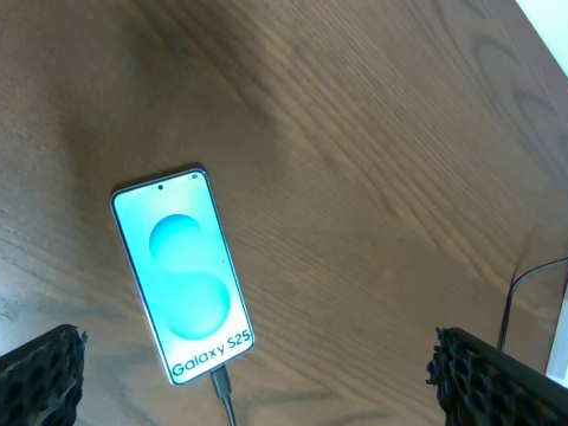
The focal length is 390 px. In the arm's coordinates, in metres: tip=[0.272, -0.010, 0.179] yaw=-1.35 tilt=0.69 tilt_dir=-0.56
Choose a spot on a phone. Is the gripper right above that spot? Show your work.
Phone: at (163, 207)
Spot straight below the gripper: (113, 265)
Error right in the picture ≈ 0.031 m
Error up in the picture ≈ 0.039 m
Picture right, in the arm's axes = (cos(yaw), sin(yaw)) = (cos(-1.35), sin(-1.35)) = (0.219, -0.976)
Picture up, in the arm's axes = (-sin(yaw), cos(yaw)) = (0.976, 0.219)
Move = error right × picture right + error up × picture up = 0.031 × (0.219, -0.976) + 0.039 × (0.976, 0.219) = (0.045, -0.022) m
Target = tip + move = (0.272, -0.010) + (0.045, -0.022) = (0.317, -0.032) m
Length of the move = √(0.045² + (-0.022)²) = 0.050 m
Lined up (within 0.02 m)? 0.050 ≥ 0.02, so no
